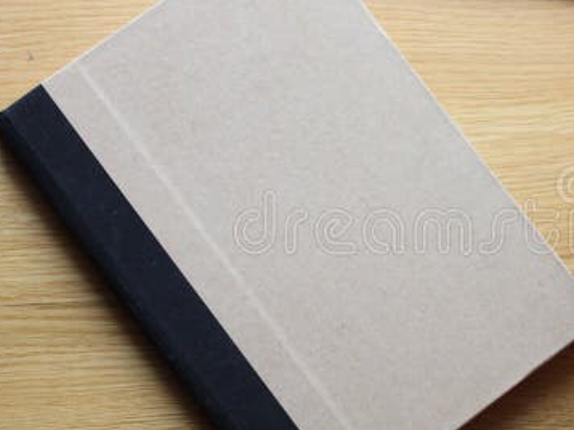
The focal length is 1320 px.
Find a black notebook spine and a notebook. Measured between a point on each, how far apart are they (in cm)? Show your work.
Black notebook spine: at (173, 315), depth ≈ 54.9 cm
Notebook: at (297, 223), depth ≈ 55.6 cm
Offset across the image ≈ 6.3 cm
Depth offset = 55.6 - 54.9 = 0.7 cm
Distance = √(offset across the image² + depth offset²) = √(6.3² + 0.7²) = 6.3 cm
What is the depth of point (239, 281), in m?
0.553
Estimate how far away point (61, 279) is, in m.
0.561
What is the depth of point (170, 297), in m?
0.550
